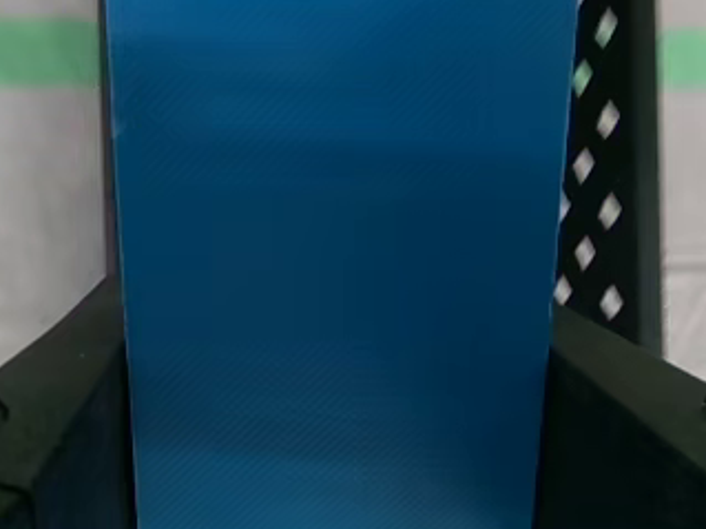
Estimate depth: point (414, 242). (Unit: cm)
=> 8.0 centimeters
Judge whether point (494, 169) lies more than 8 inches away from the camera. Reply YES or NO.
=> NO
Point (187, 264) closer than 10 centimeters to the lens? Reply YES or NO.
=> YES
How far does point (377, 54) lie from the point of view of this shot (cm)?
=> 7.3 centimeters
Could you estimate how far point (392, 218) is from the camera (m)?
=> 0.079 meters
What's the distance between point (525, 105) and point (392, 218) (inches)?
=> 0.6 inches
